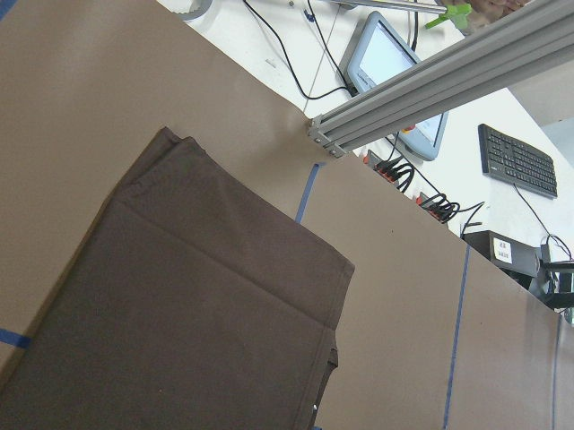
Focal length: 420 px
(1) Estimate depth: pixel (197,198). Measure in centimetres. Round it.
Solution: 49
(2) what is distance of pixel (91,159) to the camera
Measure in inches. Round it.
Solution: 17
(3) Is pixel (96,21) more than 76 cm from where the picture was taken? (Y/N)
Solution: N.
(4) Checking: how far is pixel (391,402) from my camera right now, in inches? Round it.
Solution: 25
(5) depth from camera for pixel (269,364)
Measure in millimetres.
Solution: 512
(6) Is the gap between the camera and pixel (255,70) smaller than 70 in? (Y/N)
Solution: Y.
